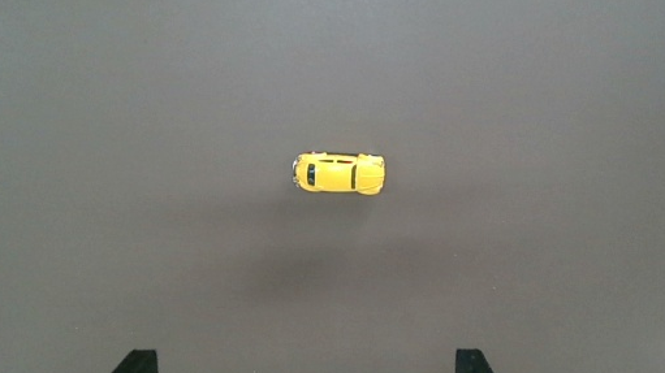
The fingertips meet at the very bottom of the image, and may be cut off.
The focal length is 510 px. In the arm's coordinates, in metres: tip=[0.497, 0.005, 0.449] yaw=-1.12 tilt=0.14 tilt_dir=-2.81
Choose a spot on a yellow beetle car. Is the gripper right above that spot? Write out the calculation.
Yellow beetle car: at (316, 170)
Going straight down, the gripper lands at: (337, 133)
Offset right in the image: about -0.024 m
Offset up in the image: about -0.038 m
Image right, in the arm's axes = (cos(yaw), sin(yaw)) = (cos(-1.12), sin(-1.12)) = (0.436, -0.900)
Image up, in the arm's axes = (-sin(yaw), cos(yaw)) = (0.900, 0.436)
Move = offset right * image right + offset up * image up = -0.024 * (0.436, -0.900) + (-0.038) * (0.900, 0.436) = (-0.045, 0.005) m
Target = tip + move = (0.497, 0.005) + (-0.045, 0.005) = (0.452, 0.010) m
Distance to move = sqrt((-0.045)^2 + 0.005^2) = 0.045 m
Lined up (within 0.02 m)? 0.045 >= 0.02, so no
